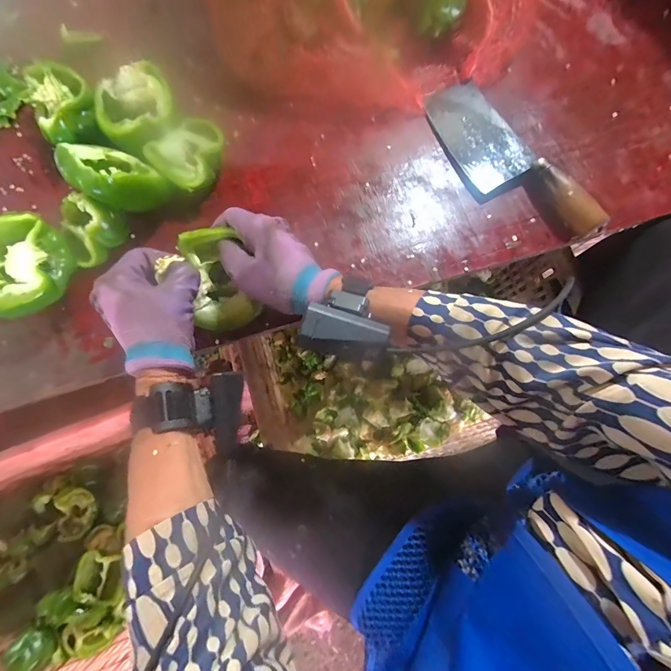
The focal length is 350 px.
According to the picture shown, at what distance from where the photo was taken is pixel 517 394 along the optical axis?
26.5cm

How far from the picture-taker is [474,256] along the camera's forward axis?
0.385 metres

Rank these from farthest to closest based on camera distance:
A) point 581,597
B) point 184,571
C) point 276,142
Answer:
point 276,142
point 184,571
point 581,597

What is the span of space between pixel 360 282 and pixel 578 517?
26.4 centimetres

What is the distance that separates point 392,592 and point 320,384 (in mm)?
331

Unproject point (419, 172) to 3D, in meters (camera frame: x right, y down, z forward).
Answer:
(0.098, -0.189, 0.410)

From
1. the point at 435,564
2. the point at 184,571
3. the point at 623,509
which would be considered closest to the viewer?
the point at 184,571

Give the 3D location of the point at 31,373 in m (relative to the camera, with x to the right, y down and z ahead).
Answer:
(-0.308, 0.039, 0.357)

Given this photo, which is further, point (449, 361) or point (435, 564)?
point (435, 564)

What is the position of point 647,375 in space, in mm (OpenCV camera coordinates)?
(187, 24, 211)

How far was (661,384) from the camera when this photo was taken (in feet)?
0.662

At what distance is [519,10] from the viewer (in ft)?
1.367

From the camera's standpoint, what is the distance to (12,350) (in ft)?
1.191

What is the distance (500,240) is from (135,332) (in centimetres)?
36.9

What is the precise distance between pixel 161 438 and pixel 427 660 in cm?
30.1

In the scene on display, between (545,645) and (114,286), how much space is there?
13.98 inches

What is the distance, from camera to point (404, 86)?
43.1cm

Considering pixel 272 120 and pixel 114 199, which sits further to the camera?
pixel 272 120

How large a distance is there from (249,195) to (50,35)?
1.343 feet

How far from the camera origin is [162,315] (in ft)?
0.945

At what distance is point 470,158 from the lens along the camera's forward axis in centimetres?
40.7

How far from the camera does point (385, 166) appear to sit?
416 mm
